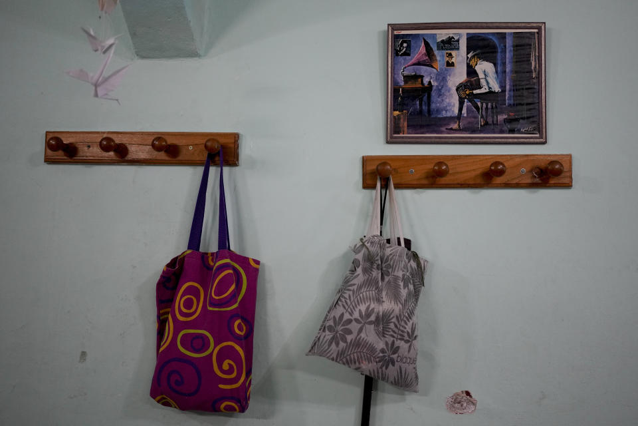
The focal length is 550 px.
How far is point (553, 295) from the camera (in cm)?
147.9
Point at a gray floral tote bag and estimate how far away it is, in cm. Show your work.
Position in the image: (377, 306)
Opposite edges: (369, 374), (391, 178)
Span in the image = sqrt((391 - 369)**2 + (374 - 178)**2) = 197 px
Actual span ~ 48.9 cm
Distance from the camera = focal length * actual span / span in the image = 550 * 48.9 / 197 = 136.5 cm
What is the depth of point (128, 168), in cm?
153.2
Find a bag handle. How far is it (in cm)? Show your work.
Position in the image: (201, 210)
Opposite edges: (197, 251), (213, 154)
Span in the image = sqrt((213 - 197)**2 + (251 - 154)**2) = 98 px
Actual span ~ 26.1 cm
Distance from the camera = focal length * actual span / span in the image = 550 * 26.1 / 98 = 146.5 cm
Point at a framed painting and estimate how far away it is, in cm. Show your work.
Position in the image: (466, 82)
Opposite edges: (388, 84), (543, 82)
Span in the image = sqrt((543 - 388)**2 + (84 - 82)**2) = 155 px
Actual span ~ 42.8 cm
Distance from the camera = focal length * actual span / span in the image = 550 * 42.8 / 155 = 151.9 cm
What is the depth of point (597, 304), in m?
1.475
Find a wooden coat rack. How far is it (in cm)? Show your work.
Position in the image: (470, 170)
Opposite edges: (362, 168), (569, 170)
Span in the image = sqrt((569 - 362)**2 + (170 - 168)**2) = 207 px
Actual span ~ 56.2 cm
Distance from the camera = focal length * actual span / span in the image = 550 * 56.2 / 207 = 149.3 cm
